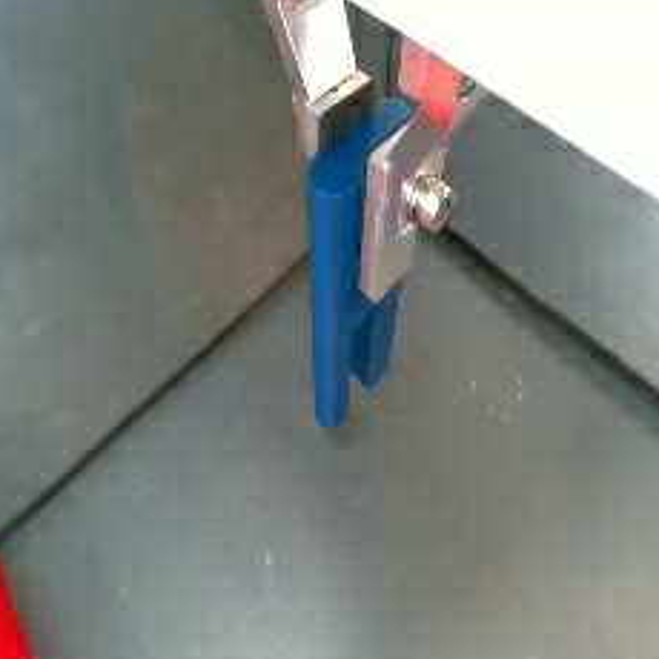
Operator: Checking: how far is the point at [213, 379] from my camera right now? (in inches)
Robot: About 9.6in.
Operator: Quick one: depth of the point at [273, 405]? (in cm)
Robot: The depth is 23.4cm.
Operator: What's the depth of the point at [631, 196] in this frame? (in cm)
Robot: Approximately 22.4cm.
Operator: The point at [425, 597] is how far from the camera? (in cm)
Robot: Roughly 18.8cm.
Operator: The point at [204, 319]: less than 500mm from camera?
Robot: Yep.
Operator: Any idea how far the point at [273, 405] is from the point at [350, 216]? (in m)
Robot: Just about 0.123m.
